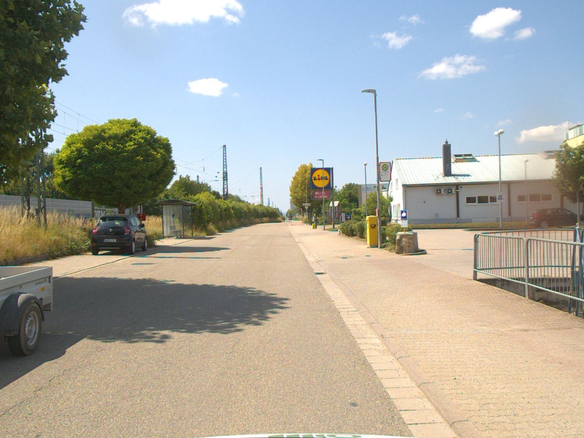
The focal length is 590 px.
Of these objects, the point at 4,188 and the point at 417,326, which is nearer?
the point at 417,326

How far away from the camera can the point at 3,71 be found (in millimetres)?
10545

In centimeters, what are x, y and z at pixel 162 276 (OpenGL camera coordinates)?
(-327, -138, -1479)

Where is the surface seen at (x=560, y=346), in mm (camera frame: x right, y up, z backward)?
(3000, -1363, -6650)

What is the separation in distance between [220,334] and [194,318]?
1.31m

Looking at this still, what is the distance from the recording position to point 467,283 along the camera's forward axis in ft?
39.7

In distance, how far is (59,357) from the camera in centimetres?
636

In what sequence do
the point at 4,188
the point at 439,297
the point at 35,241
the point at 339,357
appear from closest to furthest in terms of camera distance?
the point at 339,357 → the point at 439,297 → the point at 4,188 → the point at 35,241

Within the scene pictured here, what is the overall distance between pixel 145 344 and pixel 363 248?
17634mm

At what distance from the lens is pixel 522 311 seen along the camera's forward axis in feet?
28.9

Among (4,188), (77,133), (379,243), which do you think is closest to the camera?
(4,188)

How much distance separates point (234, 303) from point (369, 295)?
256 centimetres

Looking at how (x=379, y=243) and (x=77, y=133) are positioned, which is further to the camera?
(x=77, y=133)

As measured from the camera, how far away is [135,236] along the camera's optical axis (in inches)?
937

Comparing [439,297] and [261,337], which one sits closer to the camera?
[261,337]

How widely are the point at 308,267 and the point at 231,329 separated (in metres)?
9.41

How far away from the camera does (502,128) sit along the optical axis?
39.6 m

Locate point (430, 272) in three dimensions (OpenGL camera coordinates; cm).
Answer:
(337, -125, -1445)

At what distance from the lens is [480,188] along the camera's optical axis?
2334 inches

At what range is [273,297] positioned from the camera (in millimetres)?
10935

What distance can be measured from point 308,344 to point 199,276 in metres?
8.05

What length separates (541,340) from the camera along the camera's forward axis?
6.95 metres

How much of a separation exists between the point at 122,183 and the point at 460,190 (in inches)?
1615
